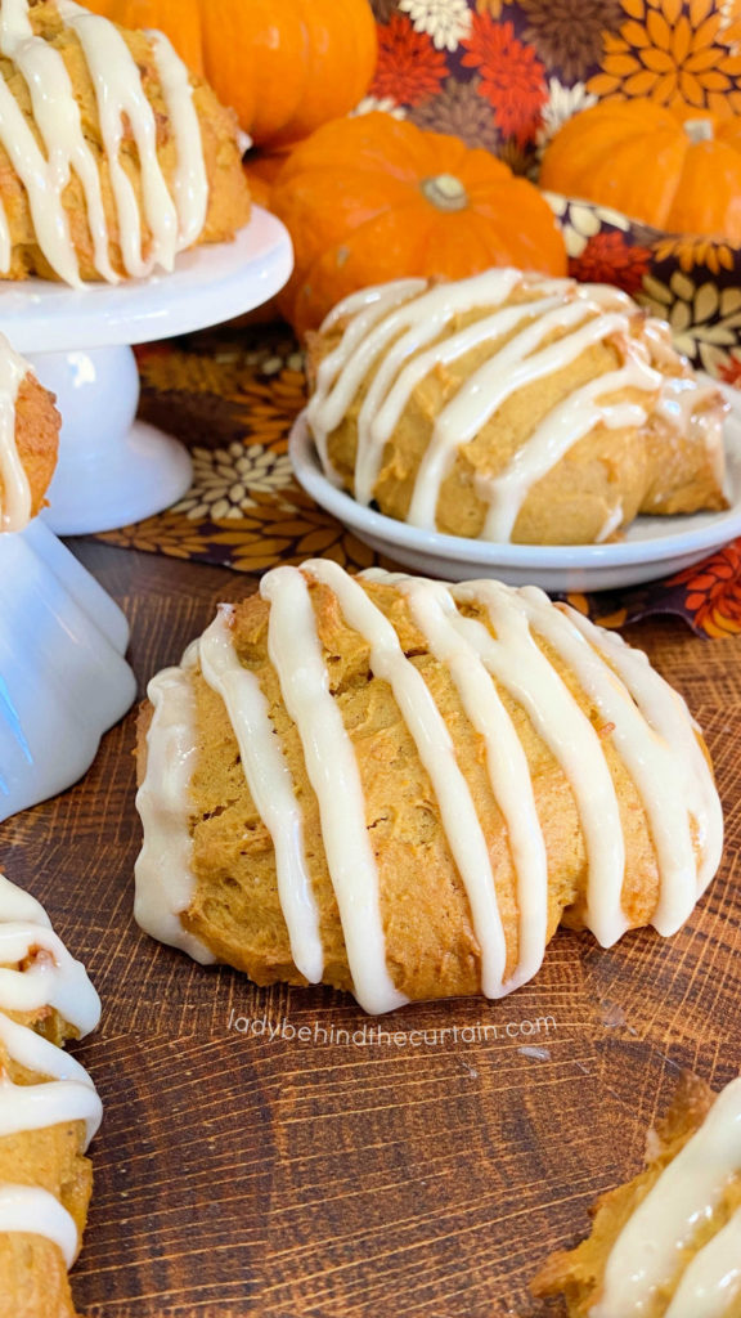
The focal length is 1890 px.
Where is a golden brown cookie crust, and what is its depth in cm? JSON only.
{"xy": [391, 820], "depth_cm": 28.5}
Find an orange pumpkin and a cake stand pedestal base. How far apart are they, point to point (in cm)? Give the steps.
Orange pumpkin: at (400, 214), depth ~ 43.6 cm
Cake stand pedestal base: at (107, 444), depth ~ 40.0 cm
Difference in the image plane ~ 8.5 cm
Depth difference = 43.6 - 40.0 = 3.6 cm
Total distance = sqrt(difference in the image plane**2 + depth difference**2) = sqrt(8.5**2 + 3.6**2) = 9.2 cm
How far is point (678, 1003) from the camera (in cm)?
29.2
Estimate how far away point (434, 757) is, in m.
0.286
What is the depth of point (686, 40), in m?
0.517
